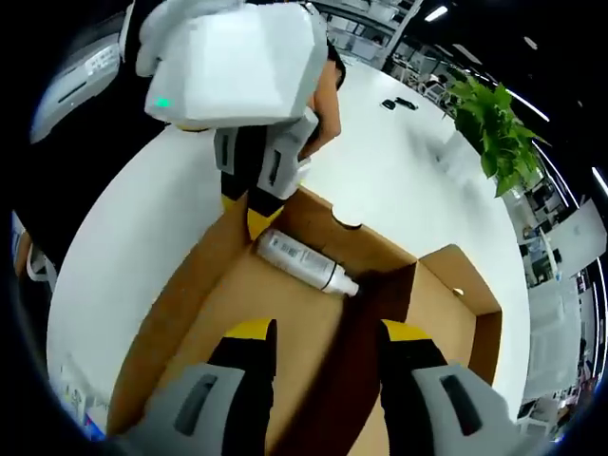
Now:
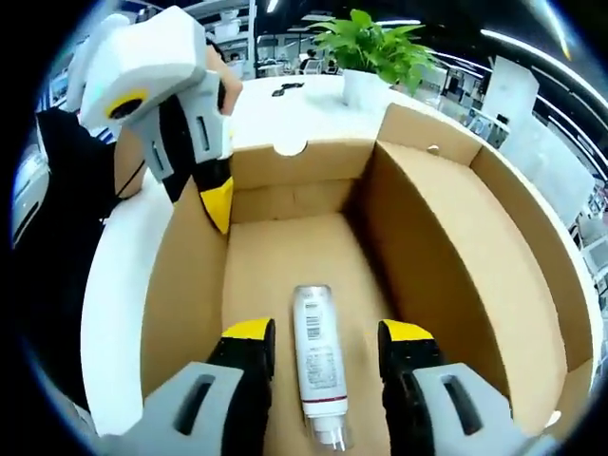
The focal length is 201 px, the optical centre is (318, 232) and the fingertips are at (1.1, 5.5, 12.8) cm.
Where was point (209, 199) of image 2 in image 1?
[252, 217]
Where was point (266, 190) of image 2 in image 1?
[308, 225]
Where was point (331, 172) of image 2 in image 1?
[364, 254]
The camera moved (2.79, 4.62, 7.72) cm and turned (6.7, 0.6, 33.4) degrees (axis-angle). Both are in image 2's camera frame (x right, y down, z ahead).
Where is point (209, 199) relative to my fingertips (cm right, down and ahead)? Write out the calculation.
In image 1: (252, 217)
Lens distortion: too large to triangulate
Depth ≈ 13.9 cm
Right of the camera ≈ -8.5 cm
Down from the camera ≈ -2.6 cm
Offset = (right, down, depth) − fingertips = (-8.5, -2.6, 13.9) − (1.1, 5.5, 12.8) = (-9.6, -8.1, 1.1) cm
If I closed now, would that point be between the fingertips? no
